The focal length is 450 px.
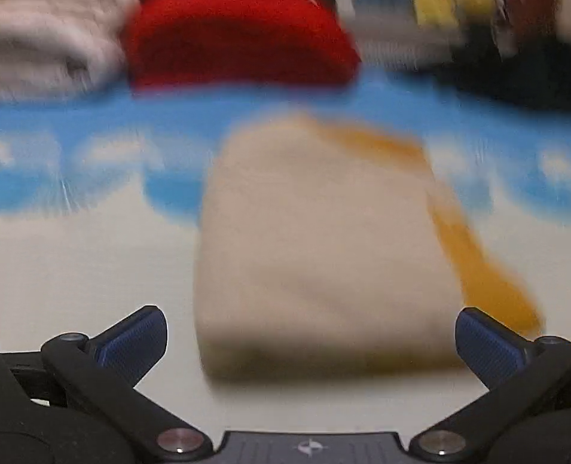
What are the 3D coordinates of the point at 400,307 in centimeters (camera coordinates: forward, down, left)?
(37.3, 6.6, -9.8)

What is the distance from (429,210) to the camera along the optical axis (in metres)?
0.517

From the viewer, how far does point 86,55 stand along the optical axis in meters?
0.930

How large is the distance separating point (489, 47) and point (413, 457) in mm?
1446

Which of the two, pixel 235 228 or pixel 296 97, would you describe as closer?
pixel 235 228

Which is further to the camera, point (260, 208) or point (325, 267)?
point (260, 208)

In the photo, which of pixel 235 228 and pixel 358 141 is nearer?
pixel 235 228

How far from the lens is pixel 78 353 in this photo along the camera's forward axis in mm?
89

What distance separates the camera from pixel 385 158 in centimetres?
58.8

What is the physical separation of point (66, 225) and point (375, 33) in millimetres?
1344

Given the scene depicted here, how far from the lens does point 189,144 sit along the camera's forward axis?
0.803 metres

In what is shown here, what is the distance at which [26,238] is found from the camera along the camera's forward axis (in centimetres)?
54.1

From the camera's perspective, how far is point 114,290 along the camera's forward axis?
47.7 centimetres

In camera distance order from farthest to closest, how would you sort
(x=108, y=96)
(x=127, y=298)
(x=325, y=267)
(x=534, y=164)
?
(x=108, y=96)
(x=534, y=164)
(x=127, y=298)
(x=325, y=267)

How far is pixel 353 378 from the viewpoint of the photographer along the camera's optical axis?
0.391 meters

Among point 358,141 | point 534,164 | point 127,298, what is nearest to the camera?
point 127,298

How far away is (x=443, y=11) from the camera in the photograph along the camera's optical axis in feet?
4.818

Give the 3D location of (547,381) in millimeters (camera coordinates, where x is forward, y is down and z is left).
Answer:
(74, 31, -51)

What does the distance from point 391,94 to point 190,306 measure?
0.892 metres

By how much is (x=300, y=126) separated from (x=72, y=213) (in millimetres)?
352

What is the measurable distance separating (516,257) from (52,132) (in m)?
0.895

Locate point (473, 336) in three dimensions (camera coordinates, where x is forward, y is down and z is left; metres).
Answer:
(0.123, 0.032, -0.056)

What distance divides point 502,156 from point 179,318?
0.721 meters
